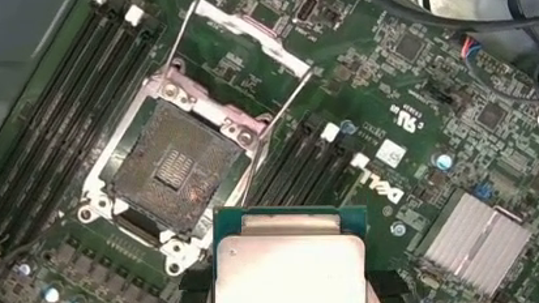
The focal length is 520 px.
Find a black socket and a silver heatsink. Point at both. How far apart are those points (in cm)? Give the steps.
Black socket: pixel (171, 159), depth ≈ 27.9 cm
Silver heatsink: pixel (475, 242), depth ≈ 27.4 cm
Gap across the image ≈ 16.9 cm
Depth gap = 27.9 − 27.4 = 0.5 cm
Straight-line distance = √(gap across the image² + depth gap²) = √(16.9² + 0.5²) = 16.9 cm
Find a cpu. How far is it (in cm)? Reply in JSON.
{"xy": [289, 302], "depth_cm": 14.4}
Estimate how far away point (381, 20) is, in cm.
27.9
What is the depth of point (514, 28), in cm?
26.3
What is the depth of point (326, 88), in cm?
28.0
